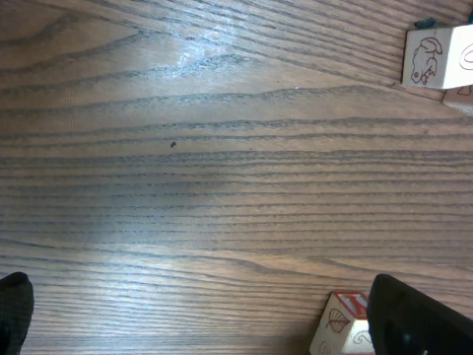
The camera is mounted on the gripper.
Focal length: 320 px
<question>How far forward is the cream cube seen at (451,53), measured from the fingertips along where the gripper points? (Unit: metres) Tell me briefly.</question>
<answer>Close to 0.102 m.</answer>
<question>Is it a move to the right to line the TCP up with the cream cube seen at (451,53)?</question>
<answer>Yes.</answer>
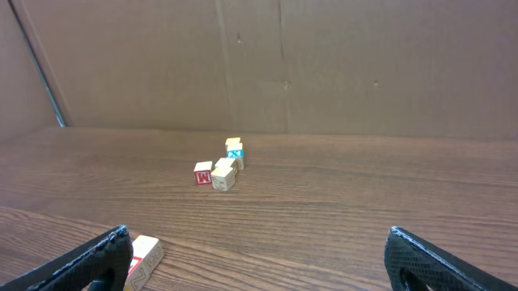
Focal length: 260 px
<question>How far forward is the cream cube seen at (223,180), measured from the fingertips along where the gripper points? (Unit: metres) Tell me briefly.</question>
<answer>Close to 0.306 m.</answer>
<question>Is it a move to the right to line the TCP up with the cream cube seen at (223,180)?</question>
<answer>No.</answer>
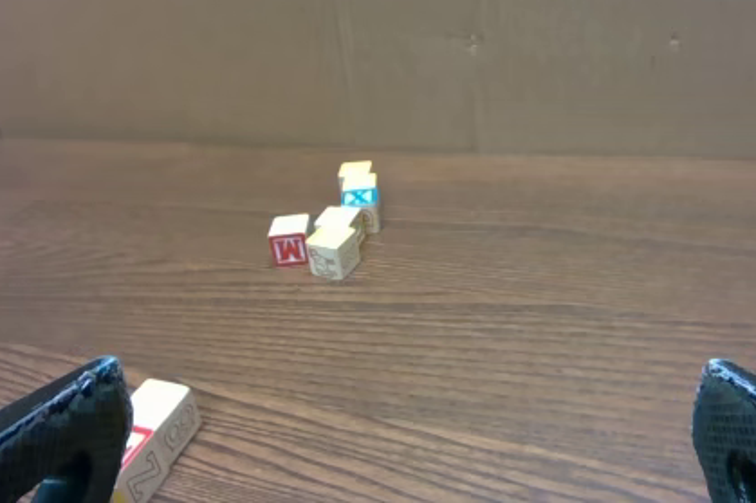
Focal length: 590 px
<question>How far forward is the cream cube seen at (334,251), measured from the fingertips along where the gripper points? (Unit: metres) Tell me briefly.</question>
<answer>Close to 0.306 m.</answer>
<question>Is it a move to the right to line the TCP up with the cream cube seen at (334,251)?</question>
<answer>No.</answer>
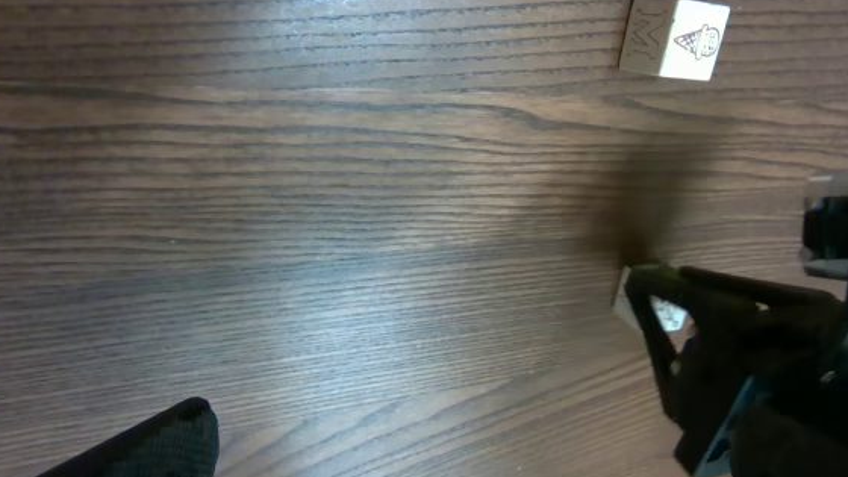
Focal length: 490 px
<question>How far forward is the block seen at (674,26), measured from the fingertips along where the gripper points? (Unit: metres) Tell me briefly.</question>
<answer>Close to 0.149 m.</answer>
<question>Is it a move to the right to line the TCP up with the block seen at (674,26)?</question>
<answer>Yes.</answer>
